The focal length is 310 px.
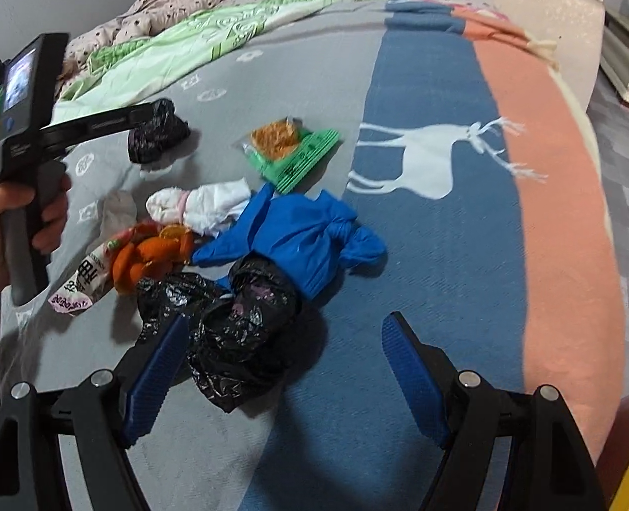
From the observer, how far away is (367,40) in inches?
14.53

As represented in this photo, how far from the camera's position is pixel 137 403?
0.067m

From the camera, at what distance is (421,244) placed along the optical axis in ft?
0.616

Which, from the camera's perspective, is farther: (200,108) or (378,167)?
(200,108)

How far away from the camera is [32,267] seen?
0.175 meters

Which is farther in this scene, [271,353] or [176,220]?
[176,220]

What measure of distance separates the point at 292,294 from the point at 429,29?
449 mm

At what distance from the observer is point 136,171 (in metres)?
0.321

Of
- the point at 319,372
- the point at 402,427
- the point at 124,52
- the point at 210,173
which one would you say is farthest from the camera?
the point at 124,52

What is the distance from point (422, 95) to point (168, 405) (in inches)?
13.43

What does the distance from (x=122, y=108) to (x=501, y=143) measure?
31.6 cm

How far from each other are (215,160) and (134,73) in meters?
0.497

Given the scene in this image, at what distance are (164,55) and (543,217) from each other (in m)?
0.744

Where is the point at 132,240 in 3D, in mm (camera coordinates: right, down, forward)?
(-142, -10, 211)

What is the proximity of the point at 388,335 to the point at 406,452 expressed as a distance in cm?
7.0

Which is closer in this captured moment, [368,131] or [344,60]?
[368,131]

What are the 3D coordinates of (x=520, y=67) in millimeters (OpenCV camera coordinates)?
(266, -225, 267)

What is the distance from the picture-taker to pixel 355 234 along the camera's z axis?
186 mm

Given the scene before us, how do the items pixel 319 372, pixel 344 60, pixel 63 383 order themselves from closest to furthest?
pixel 319 372 → pixel 63 383 → pixel 344 60

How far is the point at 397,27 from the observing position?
378 millimetres

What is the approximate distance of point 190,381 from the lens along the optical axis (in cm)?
17.1

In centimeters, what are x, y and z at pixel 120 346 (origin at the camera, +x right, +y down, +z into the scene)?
(-14.4, 7.2, 19.3)

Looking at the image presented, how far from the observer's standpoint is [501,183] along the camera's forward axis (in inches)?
7.63
